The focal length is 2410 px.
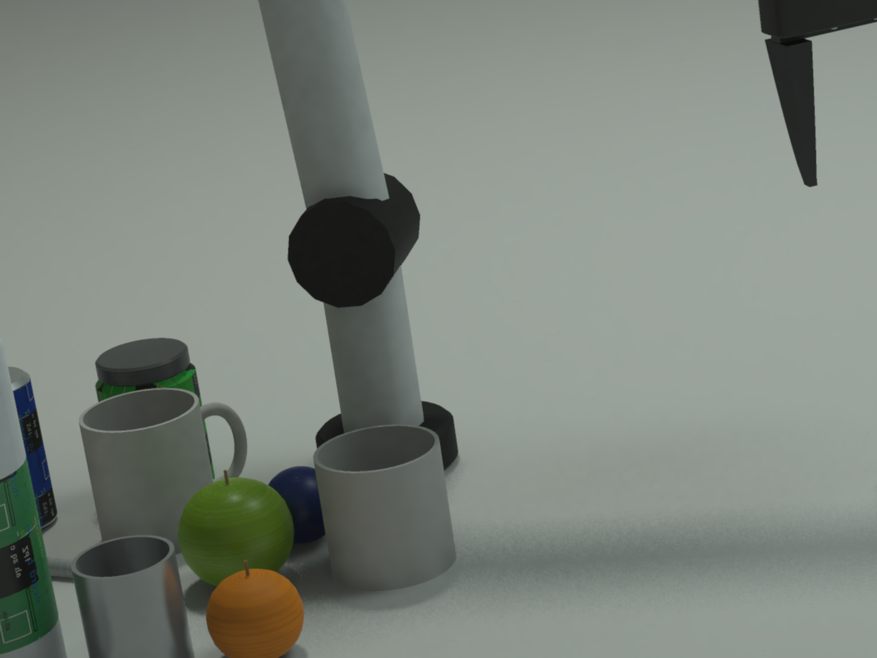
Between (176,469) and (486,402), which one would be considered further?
(486,402)

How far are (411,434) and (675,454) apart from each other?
23.3 centimetres

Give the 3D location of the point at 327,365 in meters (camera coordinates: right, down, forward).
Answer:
(-0.099, 0.032, 2.150)

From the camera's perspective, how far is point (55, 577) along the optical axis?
1.776 metres

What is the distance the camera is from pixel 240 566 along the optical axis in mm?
1675

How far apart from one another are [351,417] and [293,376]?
0.923ft

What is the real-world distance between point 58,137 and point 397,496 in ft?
5.407

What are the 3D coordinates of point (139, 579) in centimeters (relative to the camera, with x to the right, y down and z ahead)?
(-19.1, 16.0, 154.1)

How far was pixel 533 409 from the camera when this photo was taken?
1.973m

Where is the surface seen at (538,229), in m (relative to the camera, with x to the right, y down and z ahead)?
(0.102, -0.101, 2.465)

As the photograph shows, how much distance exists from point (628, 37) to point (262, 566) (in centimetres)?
174.6

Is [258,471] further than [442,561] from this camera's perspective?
Yes

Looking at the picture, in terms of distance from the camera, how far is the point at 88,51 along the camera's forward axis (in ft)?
12.261

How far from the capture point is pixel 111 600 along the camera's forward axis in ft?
5.060

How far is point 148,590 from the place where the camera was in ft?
5.070

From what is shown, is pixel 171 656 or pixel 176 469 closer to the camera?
pixel 171 656

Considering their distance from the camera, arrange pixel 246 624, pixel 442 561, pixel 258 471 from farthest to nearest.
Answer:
pixel 258 471
pixel 442 561
pixel 246 624

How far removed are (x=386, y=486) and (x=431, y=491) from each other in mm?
37

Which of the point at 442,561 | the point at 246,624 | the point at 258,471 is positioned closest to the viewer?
the point at 246,624

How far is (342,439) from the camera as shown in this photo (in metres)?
1.720

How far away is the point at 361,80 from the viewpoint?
5.894 ft

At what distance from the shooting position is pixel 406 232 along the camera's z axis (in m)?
1.826

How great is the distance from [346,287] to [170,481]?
0.640ft
